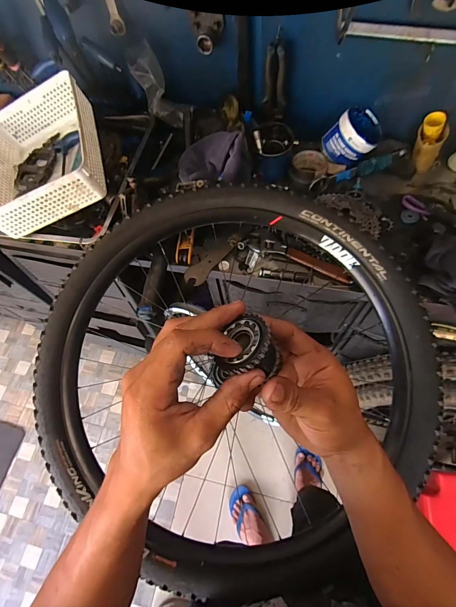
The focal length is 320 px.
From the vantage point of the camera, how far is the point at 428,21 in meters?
0.56

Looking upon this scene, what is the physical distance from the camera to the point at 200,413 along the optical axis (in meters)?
0.23

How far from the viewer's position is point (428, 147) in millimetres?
704

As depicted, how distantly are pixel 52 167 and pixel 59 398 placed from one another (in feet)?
1.62

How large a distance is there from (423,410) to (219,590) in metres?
0.44

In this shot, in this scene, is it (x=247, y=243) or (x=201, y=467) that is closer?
(x=247, y=243)

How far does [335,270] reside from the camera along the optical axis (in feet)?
2.16

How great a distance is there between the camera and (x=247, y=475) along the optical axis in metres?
1.28

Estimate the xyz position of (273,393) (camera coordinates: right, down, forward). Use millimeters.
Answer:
(33, 66, 238)

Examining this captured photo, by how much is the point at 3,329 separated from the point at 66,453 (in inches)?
54.63

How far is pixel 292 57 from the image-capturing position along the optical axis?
67.8 cm

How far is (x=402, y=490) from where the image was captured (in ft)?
0.98

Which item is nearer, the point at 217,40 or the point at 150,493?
the point at 150,493

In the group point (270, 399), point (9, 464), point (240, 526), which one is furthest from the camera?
point (9, 464)

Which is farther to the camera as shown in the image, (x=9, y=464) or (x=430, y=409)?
(x=9, y=464)

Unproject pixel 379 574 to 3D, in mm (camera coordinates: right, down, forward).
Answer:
(147, 263, 314)

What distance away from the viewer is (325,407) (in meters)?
0.26

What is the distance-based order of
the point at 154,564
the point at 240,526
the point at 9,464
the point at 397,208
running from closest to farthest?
the point at 154,564, the point at 397,208, the point at 240,526, the point at 9,464

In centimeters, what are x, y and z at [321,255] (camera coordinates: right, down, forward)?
(19.6, -10.1, 67.9)

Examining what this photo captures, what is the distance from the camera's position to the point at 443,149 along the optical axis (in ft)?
2.48

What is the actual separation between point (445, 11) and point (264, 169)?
0.40 metres

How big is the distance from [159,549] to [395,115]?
3.239 ft

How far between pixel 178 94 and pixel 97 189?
343mm
